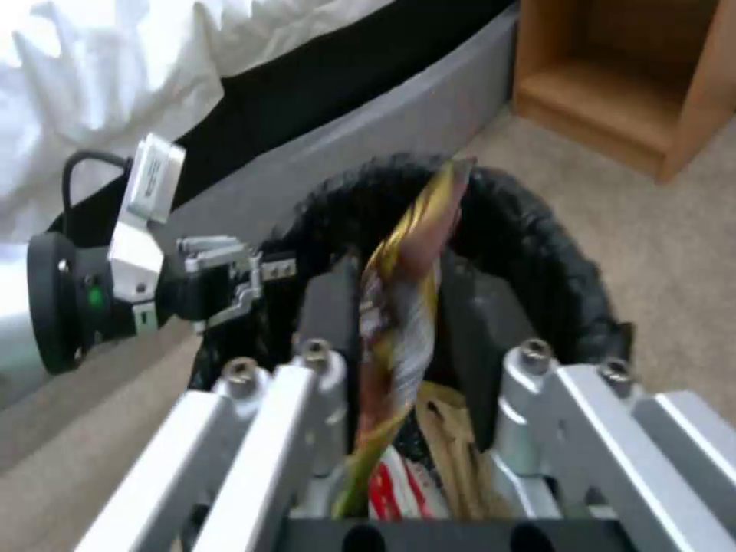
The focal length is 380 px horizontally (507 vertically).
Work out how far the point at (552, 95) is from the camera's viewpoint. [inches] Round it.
Around 37 inches.
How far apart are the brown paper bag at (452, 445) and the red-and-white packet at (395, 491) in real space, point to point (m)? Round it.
Around 0.07 metres.
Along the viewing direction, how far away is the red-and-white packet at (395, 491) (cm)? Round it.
Around 38 centimetres.
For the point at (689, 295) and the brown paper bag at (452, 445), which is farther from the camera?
The point at (689, 295).
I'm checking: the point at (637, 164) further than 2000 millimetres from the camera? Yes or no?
No.
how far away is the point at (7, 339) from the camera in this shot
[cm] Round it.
Around 22 centimetres.
